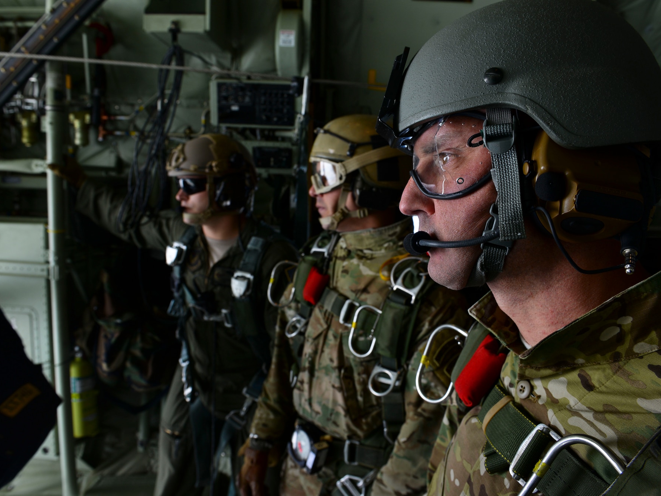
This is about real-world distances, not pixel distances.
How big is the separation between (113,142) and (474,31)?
366 cm

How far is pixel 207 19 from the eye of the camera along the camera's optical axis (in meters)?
2.81

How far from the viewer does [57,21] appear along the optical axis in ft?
7.59

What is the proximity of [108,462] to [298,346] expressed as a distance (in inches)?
96.8

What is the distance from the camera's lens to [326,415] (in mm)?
1734

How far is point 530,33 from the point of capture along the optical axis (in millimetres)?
801

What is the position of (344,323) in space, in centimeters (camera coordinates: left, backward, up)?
(-6, -174, -32)

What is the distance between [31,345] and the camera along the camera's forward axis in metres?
3.01

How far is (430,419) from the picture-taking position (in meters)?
1.44

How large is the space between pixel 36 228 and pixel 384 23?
2.74 meters

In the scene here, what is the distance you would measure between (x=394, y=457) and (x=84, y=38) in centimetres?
370

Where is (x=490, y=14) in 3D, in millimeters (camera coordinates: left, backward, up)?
(-343, -871, 500)

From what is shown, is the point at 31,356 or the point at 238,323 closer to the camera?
the point at 238,323

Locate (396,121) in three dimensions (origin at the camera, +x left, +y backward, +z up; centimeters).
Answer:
(-16, -101, 31)

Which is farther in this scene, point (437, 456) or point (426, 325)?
point (426, 325)

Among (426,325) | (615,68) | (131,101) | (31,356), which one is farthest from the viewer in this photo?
(131,101)

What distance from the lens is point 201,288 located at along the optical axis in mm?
2701

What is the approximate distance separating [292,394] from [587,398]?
5.30ft

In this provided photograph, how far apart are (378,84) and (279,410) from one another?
165 centimetres

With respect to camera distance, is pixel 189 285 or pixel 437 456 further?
pixel 189 285

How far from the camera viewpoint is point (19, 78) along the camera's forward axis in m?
2.41

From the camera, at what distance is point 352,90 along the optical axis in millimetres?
3136

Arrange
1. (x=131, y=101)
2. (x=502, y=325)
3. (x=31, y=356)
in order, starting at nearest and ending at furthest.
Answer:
(x=502, y=325), (x=31, y=356), (x=131, y=101)
